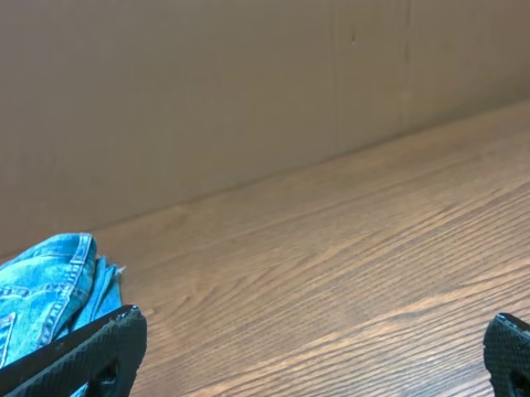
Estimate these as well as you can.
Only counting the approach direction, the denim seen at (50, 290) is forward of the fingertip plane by 19.7 centimeters.
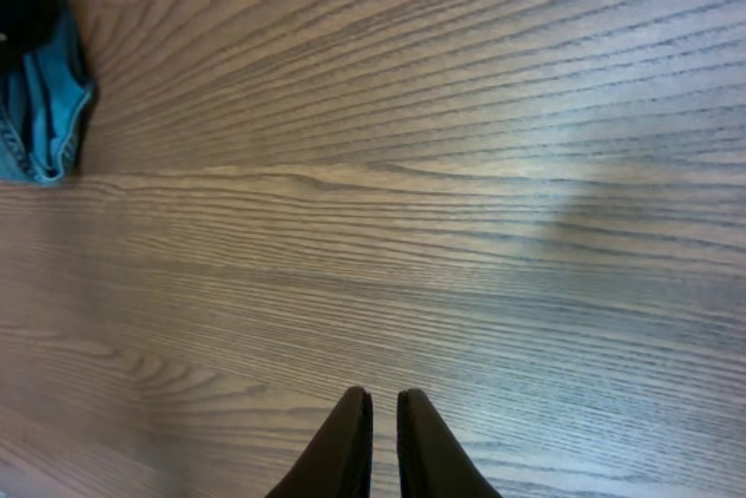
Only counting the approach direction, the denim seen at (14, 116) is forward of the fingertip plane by 30.9 centimeters.
